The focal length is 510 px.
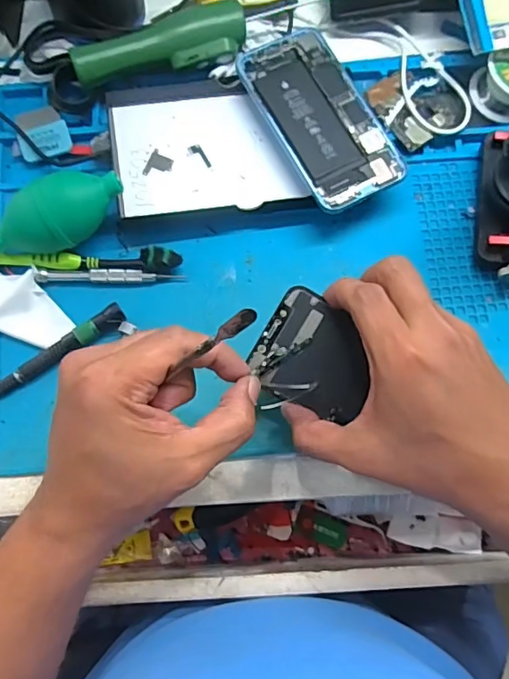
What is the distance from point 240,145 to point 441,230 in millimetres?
174

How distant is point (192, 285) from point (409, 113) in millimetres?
225

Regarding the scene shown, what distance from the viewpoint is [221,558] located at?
43.4cm

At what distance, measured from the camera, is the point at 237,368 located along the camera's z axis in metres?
0.28

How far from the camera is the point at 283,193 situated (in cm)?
41.2

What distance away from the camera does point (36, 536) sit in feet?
0.85

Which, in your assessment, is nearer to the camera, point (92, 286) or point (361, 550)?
point (92, 286)

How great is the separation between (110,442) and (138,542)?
0.24 meters

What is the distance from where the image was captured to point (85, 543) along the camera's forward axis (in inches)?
10.34

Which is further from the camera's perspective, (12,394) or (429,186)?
(429,186)

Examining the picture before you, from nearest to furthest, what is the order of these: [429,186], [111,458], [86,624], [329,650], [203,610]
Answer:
1. [111,458]
2. [329,650]
3. [203,610]
4. [429,186]
5. [86,624]

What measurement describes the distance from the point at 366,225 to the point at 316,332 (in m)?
0.12

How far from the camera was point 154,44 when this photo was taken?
1.357 feet

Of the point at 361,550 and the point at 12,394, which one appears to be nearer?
the point at 12,394

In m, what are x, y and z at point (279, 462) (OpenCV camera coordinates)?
(0.018, 0.090, 0.365)

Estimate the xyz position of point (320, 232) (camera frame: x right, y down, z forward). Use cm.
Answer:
(5.1, -8.3, 41.8)

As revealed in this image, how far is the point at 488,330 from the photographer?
39.8 centimetres

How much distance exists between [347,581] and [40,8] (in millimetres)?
553

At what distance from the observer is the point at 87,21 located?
0.45 metres

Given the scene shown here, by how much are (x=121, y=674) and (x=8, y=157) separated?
0.40m

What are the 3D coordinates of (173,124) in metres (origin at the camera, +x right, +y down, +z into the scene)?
(-0.065, -0.170, 0.429)

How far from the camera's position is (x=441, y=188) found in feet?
1.43

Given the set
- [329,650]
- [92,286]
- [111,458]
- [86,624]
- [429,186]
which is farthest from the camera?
[86,624]
